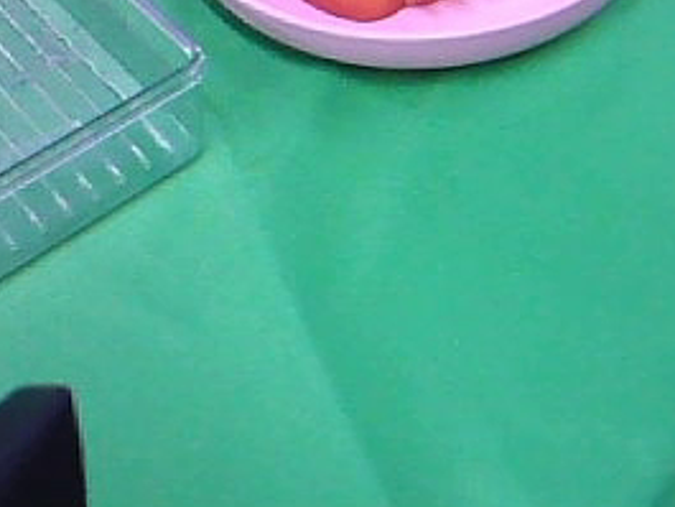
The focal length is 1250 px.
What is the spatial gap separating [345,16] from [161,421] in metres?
0.180

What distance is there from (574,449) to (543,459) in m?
0.010

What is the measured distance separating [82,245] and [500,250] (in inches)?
5.74

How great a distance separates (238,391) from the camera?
0.409 meters

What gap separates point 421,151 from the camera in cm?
46.1

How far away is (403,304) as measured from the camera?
423 millimetres

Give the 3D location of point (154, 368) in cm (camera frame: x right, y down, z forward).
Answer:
(-5.9, 3.7, 41.5)

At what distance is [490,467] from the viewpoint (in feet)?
1.276

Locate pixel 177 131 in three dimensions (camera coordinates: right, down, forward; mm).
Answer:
(-57, -43, 445)

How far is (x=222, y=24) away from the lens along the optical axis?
50.5 cm

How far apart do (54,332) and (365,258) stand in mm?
106

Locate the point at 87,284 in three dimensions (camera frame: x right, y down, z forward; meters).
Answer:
(-0.085, 0.010, 0.436)

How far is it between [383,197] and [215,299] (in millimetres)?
70

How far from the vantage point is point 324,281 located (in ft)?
1.412

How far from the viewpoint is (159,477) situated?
0.393 metres

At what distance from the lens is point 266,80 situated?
48.5 cm

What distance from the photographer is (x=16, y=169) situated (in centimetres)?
40.4
